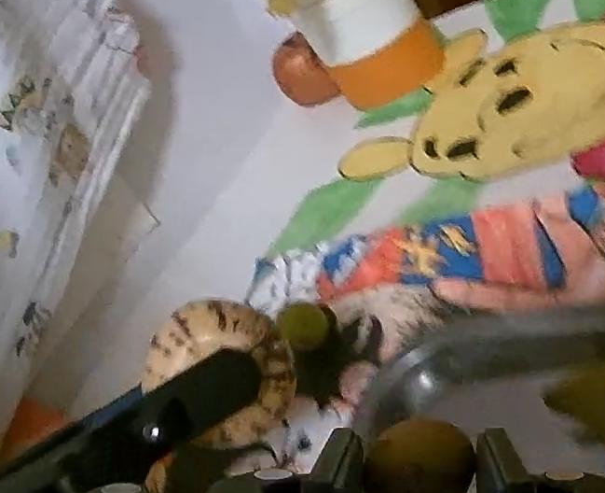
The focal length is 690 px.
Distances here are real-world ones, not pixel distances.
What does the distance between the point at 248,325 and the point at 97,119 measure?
0.293 meters

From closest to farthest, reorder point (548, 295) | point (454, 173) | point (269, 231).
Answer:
point (548, 295) < point (454, 173) < point (269, 231)

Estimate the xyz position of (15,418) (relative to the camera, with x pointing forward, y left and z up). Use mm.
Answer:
(425, 193, -109)

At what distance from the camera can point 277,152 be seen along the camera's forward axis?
553 millimetres

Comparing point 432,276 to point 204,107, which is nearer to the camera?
point 432,276

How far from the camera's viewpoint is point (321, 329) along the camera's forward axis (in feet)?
1.117

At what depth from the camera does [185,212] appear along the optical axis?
0.541m

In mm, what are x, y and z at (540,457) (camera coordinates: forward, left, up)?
(221, -80, -72)

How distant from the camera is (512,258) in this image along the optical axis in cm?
29.1

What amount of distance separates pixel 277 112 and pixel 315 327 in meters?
0.309

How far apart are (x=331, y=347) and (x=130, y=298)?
0.215m

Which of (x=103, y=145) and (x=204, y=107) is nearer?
(x=103, y=145)

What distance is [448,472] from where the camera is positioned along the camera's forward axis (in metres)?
0.131

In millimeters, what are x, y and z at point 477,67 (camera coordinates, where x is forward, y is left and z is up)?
(462, -118, 125)

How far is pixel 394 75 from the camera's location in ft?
1.568

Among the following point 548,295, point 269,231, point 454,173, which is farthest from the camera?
point 269,231

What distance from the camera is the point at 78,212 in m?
0.453

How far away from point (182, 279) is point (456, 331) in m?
0.261

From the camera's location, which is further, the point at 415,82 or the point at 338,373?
the point at 415,82

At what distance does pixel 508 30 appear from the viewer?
46.2 cm

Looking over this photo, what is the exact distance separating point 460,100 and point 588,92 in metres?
0.103

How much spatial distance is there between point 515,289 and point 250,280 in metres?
0.196

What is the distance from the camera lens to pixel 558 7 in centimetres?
44.1
